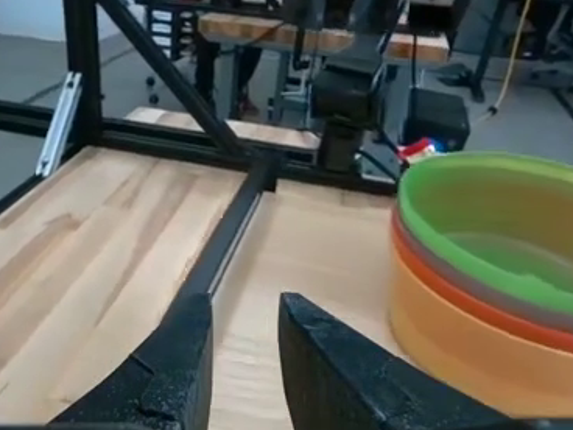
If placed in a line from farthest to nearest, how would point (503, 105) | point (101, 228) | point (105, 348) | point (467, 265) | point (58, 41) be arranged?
1. point (58, 41)
2. point (503, 105)
3. point (101, 228)
4. point (105, 348)
5. point (467, 265)

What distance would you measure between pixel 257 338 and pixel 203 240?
1.116 ft

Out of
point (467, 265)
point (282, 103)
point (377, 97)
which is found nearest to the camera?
point (467, 265)

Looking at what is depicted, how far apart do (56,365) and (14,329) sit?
6.0 centimetres

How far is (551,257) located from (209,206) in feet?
1.380

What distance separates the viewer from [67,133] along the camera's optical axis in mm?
675

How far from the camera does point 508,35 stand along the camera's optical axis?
13.828ft

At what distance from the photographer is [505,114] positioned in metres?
3.980

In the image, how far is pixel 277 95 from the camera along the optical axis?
3.113 m

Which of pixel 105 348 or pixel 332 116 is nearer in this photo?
pixel 105 348

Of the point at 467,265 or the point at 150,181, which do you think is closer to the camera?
the point at 467,265

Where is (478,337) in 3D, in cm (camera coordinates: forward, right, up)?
(19.3, 6.8, -4.4)

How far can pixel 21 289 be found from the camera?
444 mm

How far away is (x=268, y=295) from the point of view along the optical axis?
0.844 ft

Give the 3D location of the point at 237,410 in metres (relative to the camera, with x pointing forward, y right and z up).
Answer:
(0.194, -0.019, -0.076)

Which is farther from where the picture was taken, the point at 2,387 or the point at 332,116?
the point at 332,116

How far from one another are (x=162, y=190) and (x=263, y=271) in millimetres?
406

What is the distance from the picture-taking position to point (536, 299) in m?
0.180

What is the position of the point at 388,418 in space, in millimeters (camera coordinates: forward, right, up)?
(62, 12, -24)

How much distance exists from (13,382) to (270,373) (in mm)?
252

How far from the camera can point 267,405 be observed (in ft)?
0.651

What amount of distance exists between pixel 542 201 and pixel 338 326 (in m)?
0.212

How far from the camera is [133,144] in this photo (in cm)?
73.0
